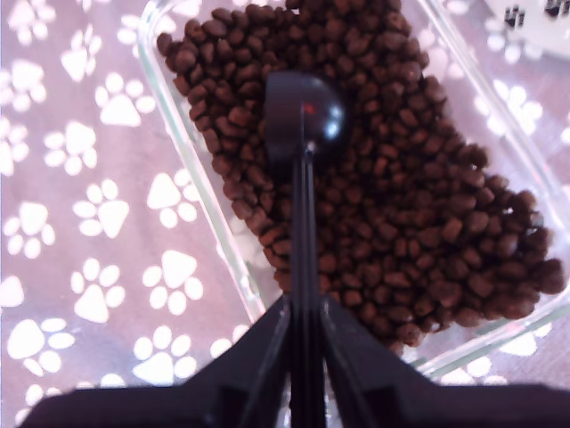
<question>Compute the depth of the cat food at [401, 196] in camera coordinates. (Unit: cm) Format: JSON</question>
<answer>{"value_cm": 17.6}</answer>
<question>Less than 9.7 cm between the lens and the spoon at [302, 125]? Format: JSON</question>
<answer>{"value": false}</answer>
<question>So how far away from us is the point at [160, 236] in this picture? (Unit: cm) Format: JSON</question>
<answer>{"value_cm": 21.8}</answer>
